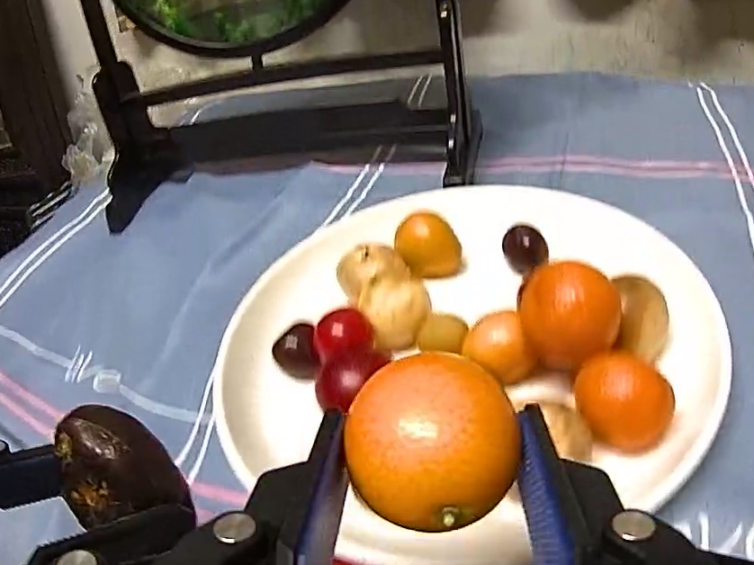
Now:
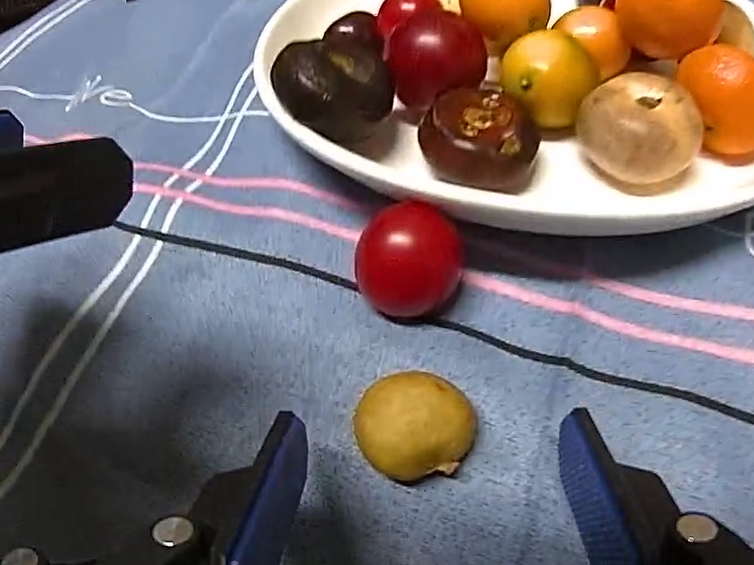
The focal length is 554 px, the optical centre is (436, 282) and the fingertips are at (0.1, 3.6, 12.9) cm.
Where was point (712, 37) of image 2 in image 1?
[609, 339]
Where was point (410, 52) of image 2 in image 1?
[336, 398]
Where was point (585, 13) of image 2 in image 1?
[497, 319]
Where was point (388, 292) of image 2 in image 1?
out of view
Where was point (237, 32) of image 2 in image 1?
[205, 311]
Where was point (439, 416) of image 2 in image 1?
out of view
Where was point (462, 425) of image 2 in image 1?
out of view
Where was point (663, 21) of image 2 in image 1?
[560, 342]
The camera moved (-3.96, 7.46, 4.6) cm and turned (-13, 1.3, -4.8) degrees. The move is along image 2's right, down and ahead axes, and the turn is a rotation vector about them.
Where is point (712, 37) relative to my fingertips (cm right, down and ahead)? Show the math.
Same point in image 1: (609, 339)
Lens distortion: too large to triangulate
Estimated depth ≈ 18.0 cm
Right of the camera ≈ 10.7 cm
Down from the camera ≈ -9.5 cm
Offset = (right, down, depth) − fingertips = (10.7, -9.5, 18.0) − (0.1, 3.6, 12.9) = (10.6, -13.1, 5.1) cm
Between the fingers? no
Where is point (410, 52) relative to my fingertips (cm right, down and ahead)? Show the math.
Same point in image 1: (336, 398)
Lens distortion: too large to triangulate
Estimated depth ≈ 19.0 cm
Right of the camera ≈ -0.9 cm
Down from the camera ≈ -8.4 cm
Offset = (right, down, depth) − fingertips = (-0.9, -8.4, 19.0) − (0.1, 3.6, 12.9) = (-1.0, -12.0, 6.1) cm
Between the fingers? no
